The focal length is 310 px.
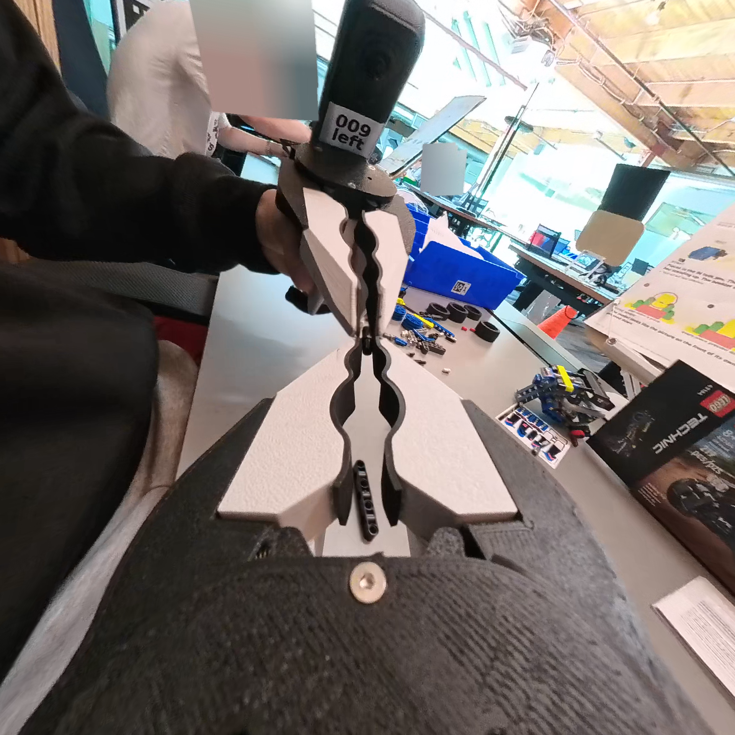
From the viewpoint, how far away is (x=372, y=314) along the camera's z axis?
0.160 m

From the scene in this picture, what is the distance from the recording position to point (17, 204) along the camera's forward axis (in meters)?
0.242

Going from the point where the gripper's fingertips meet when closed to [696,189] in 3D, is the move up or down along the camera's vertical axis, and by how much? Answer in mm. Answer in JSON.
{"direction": "up", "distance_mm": 2819}

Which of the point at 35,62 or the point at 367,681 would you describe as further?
the point at 35,62

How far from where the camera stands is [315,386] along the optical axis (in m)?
0.099

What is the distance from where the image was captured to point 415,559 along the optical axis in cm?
5.3

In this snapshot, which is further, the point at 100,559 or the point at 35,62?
the point at 35,62

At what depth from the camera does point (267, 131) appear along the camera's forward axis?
104.4 centimetres

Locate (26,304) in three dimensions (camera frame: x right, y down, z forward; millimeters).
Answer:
(-214, -40, 194)

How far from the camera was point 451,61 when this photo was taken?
461.6 cm

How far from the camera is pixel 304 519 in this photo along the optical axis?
0.068 metres

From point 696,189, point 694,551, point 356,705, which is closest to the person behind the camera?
point 356,705

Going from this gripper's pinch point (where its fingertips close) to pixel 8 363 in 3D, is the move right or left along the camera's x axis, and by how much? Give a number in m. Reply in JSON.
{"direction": "left", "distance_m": 0.182}

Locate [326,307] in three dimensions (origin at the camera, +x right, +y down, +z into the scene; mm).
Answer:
(-36, -53, 275)

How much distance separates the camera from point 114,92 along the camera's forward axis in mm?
945

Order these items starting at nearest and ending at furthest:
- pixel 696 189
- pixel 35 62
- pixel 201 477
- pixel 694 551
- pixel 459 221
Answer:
pixel 201 477 → pixel 35 62 → pixel 694 551 → pixel 459 221 → pixel 696 189

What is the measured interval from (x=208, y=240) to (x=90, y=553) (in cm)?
23.9

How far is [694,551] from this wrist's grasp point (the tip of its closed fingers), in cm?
40.6

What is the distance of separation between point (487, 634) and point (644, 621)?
0.298 metres

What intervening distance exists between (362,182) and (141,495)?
0.864 ft

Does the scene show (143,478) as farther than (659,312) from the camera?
No

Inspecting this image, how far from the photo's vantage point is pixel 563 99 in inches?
190.97

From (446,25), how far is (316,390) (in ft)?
21.344

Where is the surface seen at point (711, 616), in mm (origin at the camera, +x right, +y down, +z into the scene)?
(278, 202, 250)

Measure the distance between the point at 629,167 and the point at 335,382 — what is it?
90.18 inches

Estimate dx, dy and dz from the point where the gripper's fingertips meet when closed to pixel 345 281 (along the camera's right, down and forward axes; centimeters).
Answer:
(-1.1, -2.8, 0.2)

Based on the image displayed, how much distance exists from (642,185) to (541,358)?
1673mm
